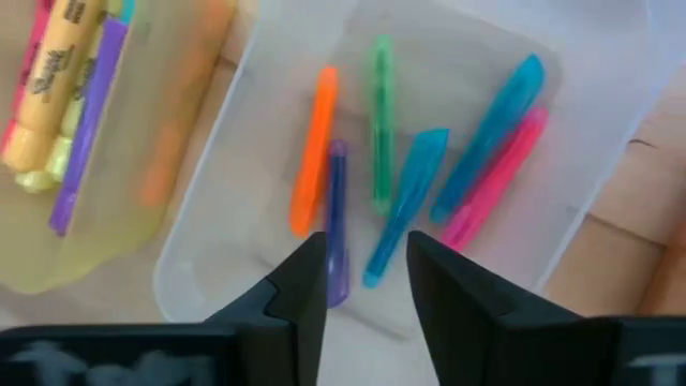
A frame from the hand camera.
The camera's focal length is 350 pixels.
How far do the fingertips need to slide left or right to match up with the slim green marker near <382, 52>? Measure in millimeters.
From here, 10 mm right.
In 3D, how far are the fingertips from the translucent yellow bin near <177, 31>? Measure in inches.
I estimate 5.6 in.
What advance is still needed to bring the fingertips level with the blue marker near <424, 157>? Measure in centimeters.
About 7.1 cm along the axis.
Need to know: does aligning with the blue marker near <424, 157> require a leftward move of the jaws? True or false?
false
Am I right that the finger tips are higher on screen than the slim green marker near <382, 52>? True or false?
False.
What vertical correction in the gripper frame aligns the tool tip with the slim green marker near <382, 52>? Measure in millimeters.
It's 59 mm up in the gripper's frame.
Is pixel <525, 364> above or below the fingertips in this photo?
In the photo, pixel <525, 364> is below the fingertips.
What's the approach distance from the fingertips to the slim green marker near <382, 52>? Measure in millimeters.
Looks like 98 mm.
